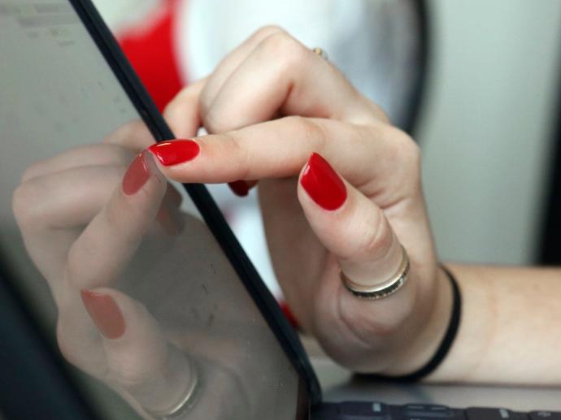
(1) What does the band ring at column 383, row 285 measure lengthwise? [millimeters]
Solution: 19 millimeters
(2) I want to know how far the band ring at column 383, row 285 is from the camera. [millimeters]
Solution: 358 millimeters
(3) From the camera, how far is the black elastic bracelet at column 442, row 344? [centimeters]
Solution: 38.8 centimeters
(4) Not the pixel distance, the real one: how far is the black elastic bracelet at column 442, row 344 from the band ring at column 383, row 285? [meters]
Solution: 0.043 meters
